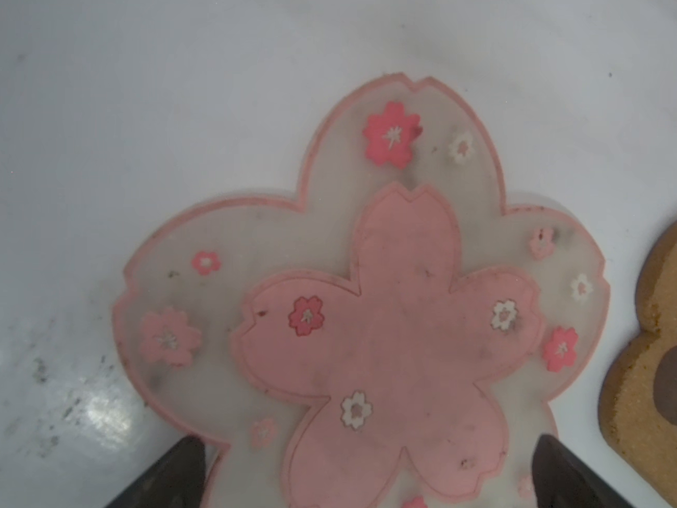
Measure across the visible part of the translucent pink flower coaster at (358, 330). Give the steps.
Physical size: about 14.1 cm
Opposite edges: (208, 481), (578, 223)
Size in pixels = sqrt((578 - 208)^2 + (481 - 223)^2) = 451 px
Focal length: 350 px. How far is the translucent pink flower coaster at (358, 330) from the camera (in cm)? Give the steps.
Depth = focal length * physical size / size in pixels = 350 * 14.1 / 451 = 10.9 cm
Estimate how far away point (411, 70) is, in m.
0.10
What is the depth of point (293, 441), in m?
0.10
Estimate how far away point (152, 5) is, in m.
0.09
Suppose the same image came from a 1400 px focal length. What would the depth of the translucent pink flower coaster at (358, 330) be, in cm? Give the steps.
Depth = focal length * physical size / size in pixels = 1400 * 14.1 / 451 = 43.8 cm
